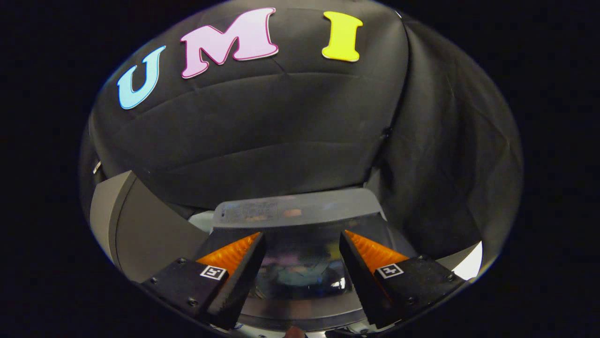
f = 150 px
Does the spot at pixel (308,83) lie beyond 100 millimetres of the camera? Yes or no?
Yes.
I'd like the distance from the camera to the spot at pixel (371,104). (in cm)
36.1 centimetres.
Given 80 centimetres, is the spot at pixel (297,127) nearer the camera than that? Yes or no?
Yes.
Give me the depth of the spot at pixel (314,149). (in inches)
It's roughly 17.2 inches from the lens.
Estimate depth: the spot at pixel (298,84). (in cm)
Close to 28.9 centimetres.
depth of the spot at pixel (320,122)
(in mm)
Roughly 377 millimetres from the viewpoint.
